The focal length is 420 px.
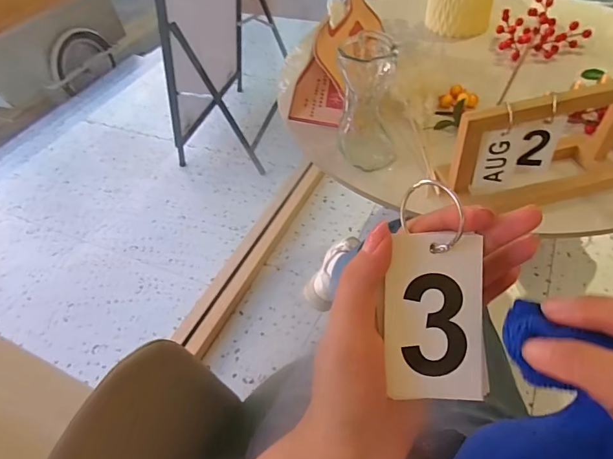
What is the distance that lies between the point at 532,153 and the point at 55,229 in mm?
1652

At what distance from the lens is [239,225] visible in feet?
4.98

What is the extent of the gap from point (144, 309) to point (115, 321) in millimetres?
87

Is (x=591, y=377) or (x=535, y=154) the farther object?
(x=535, y=154)

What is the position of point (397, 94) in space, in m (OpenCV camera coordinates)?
(0.130, -0.192, 0.598)

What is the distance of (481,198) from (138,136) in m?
1.83

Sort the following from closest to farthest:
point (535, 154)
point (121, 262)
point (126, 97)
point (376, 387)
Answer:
point (376, 387), point (535, 154), point (121, 262), point (126, 97)

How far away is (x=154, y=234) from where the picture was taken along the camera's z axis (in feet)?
5.08

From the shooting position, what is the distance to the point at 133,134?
78.80 inches

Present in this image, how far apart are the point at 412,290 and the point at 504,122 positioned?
0.30 m

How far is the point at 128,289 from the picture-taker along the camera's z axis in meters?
1.39

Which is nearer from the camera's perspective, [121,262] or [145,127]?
[121,262]

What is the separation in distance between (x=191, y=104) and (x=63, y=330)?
0.92 metres

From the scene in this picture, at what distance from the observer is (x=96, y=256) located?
150.5 cm

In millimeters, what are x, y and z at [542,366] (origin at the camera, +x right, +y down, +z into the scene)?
(84, 49, 143)

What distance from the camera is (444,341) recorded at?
18.9cm

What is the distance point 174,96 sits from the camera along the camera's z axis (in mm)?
1545

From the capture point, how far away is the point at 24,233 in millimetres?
1621

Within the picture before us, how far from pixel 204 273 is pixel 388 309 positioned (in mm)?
1243

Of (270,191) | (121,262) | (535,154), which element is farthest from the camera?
(270,191)

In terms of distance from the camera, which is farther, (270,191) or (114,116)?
(114,116)

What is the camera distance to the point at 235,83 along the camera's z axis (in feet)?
6.96

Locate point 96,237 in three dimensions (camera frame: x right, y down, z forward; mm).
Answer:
(-748, 31, 1586)
